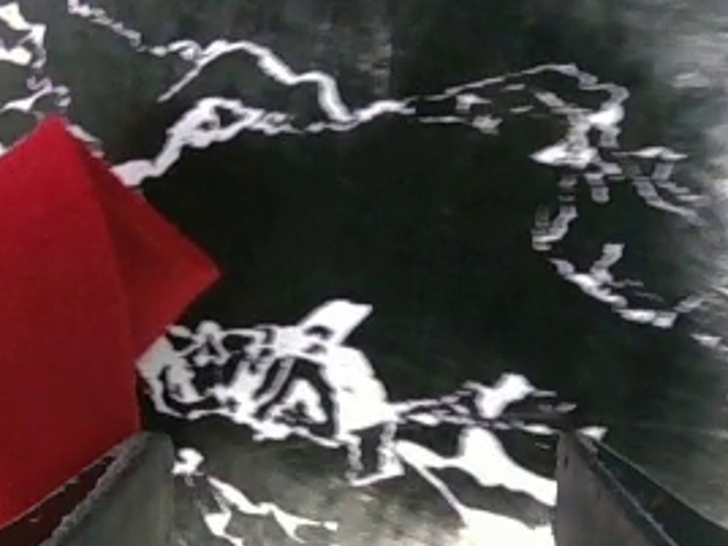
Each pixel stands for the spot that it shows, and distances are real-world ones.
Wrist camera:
I'm wondering how far the point at (31, 12) is from the point at (126, 137). -> 0.021 metres
Does the point at (647, 531) fall at a range of less than 0.048 metres from the camera? -> no
For this image, determine the depth of the point at (31, 12). -> 0.151 metres
Looking at this photo, what's the depth of the point at (340, 376)? -> 0.156 metres
what depth is the point at (397, 308) at -> 0.152 metres
Find out if the point at (365, 232) is farther than 0.07 metres from the camera -> yes
Estimate depth: the point at (61, 110). -> 0.153 metres
Depth reading at the point at (126, 137)? -> 0.153 metres
